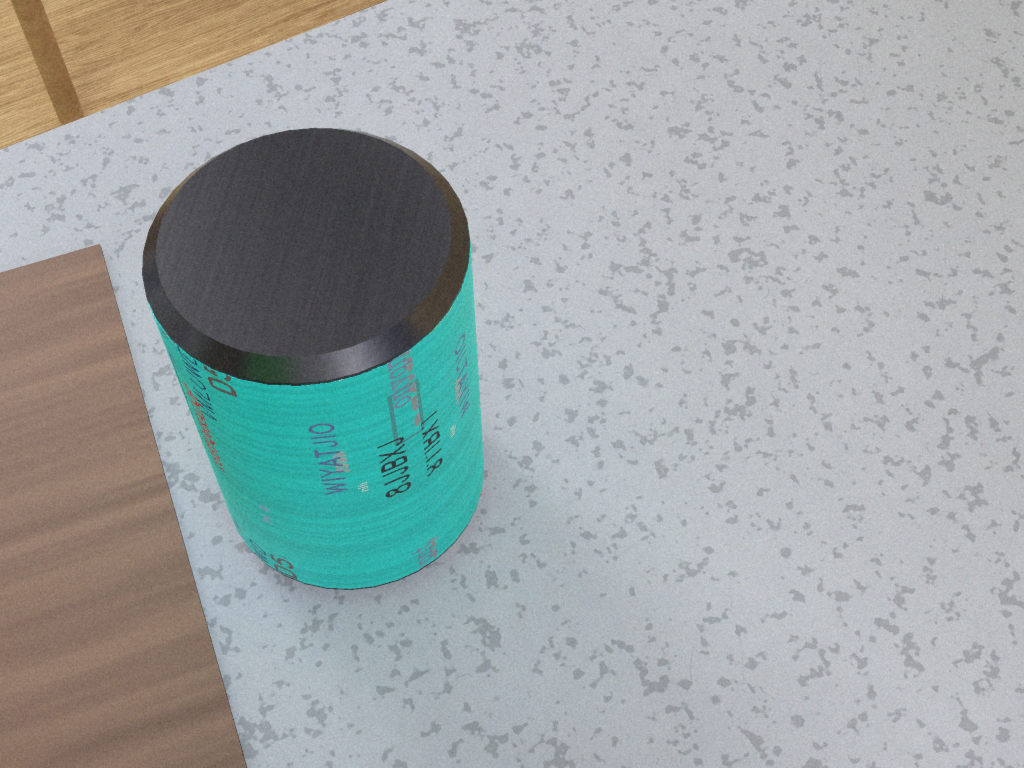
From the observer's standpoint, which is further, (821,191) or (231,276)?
(821,191)

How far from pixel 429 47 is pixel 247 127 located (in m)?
0.073

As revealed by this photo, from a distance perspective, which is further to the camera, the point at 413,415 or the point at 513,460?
the point at 513,460

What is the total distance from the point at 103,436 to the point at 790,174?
23.7cm

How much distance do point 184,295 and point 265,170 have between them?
0.039 m

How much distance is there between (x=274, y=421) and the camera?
0.998 ft

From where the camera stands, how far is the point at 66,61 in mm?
1567

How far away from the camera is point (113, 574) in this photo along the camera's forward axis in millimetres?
381

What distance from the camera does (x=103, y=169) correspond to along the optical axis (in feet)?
1.534

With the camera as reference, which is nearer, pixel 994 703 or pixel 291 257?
pixel 291 257

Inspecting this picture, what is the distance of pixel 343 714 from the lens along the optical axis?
1.182ft

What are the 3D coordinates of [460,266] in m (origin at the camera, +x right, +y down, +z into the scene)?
(-0.011, -0.026, 0.306)

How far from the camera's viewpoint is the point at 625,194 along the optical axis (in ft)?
1.504

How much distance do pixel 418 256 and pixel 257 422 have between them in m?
0.051

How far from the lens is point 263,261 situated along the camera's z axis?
0.304m

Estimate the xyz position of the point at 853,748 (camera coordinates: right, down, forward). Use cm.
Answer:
(8.8, 9.4, 35.4)

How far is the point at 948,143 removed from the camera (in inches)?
18.47
